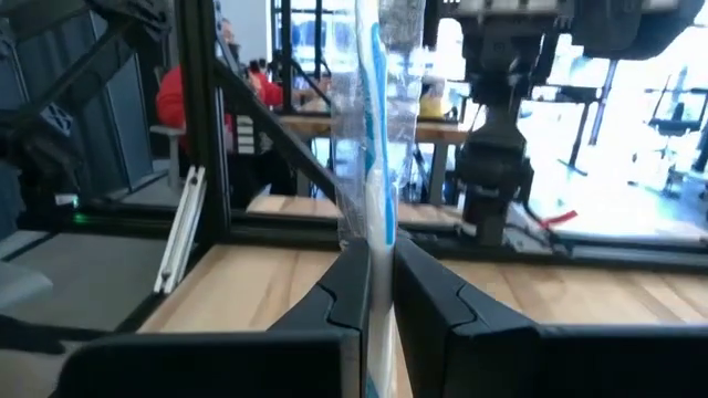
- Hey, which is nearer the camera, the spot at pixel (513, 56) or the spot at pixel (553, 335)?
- the spot at pixel (553, 335)
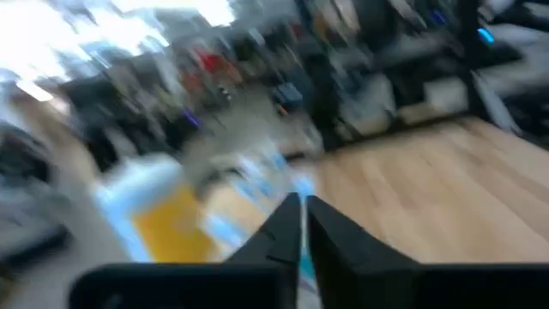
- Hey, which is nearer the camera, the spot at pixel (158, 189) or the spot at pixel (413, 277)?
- the spot at pixel (413, 277)
